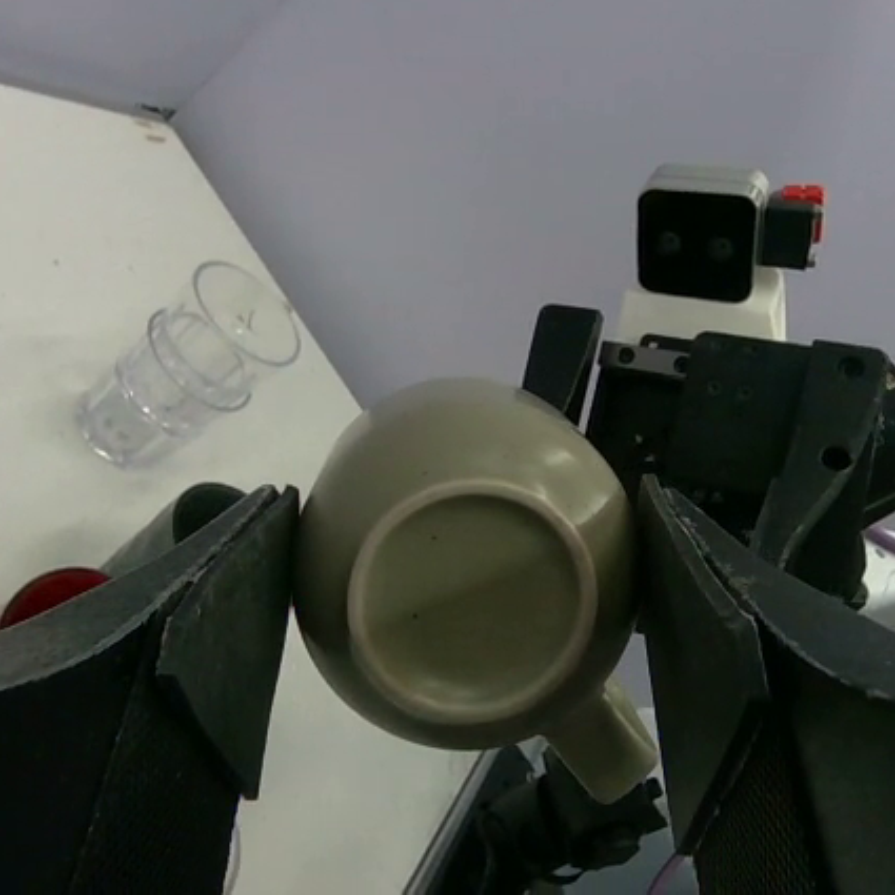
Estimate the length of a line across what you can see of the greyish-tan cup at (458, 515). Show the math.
True size ≈ 6.2 cm
Endpoints: (444, 379), (482, 748)
Size in the image = √((482 - 444)² + (748 - 379)²) = 371 px
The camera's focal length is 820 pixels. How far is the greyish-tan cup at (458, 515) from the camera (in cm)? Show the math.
Distance = focal length · true size / size in the image = 820 · 6.2 / 371 = 13.7 cm
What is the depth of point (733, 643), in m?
0.075
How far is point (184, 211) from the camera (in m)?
0.811
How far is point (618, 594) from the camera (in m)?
0.133
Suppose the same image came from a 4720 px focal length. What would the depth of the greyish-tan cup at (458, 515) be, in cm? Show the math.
Distance = focal length · true size / size in the image = 4720 · 6.2 / 371 = 78.9 cm
